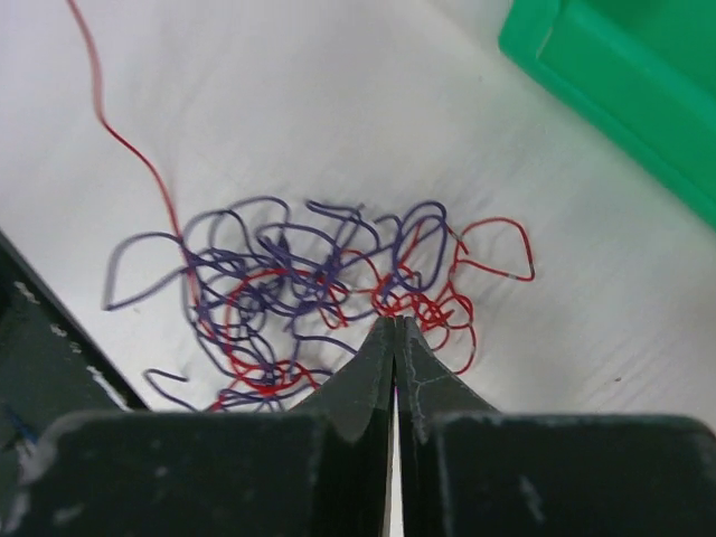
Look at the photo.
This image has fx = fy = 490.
Prompt: whats closer to the camera the surface at (x=669, y=310) or the surface at (x=294, y=27)
Response: surface at (x=669, y=310)

Prompt: I'm checking: the surface at (x=608, y=344) further than 7.3 centimetres from the camera? (Y/N)
Response: Y.

Prompt: Which one is closer to the lens, the surface at (x=75, y=125) or the surface at (x=288, y=371), in this image?
Response: surface at (x=288, y=371)

Prompt: What is the distance between the camera and the surface at (x=226, y=223) (centimeters)?
Response: 23.9

Prompt: Is the surface at (x=241, y=194) more distant from the camera than 42 centimetres? (Y/N)
Response: N.

Prompt: Distance from the surface at (x=226, y=223) to the surface at (x=75, y=125) (centimeters)?
Response: 11.0

Prompt: Can you estimate how far the surface at (x=294, y=27) is from the surface at (x=241, y=194) (centimeters)?
Response: 8.0

